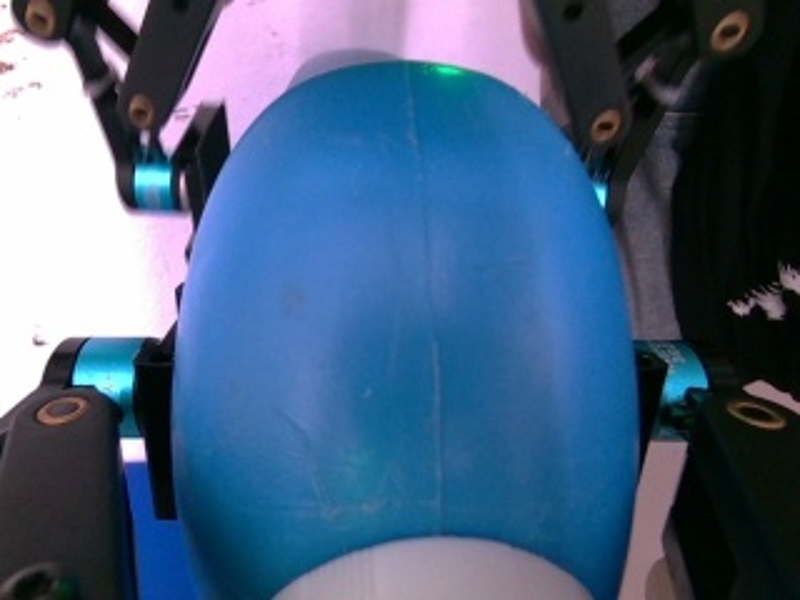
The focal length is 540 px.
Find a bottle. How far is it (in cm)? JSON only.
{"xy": [403, 338], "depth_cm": 6.6}
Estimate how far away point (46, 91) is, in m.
0.245
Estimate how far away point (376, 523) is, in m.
0.062
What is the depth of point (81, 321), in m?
0.287
